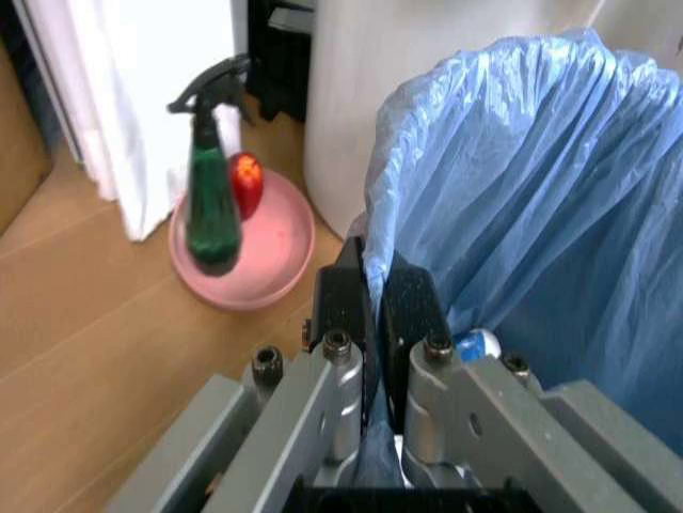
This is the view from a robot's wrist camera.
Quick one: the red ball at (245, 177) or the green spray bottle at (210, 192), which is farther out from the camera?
the red ball
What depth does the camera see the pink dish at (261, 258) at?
53.2 centimeters
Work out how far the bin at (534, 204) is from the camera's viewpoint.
19.6 centimeters
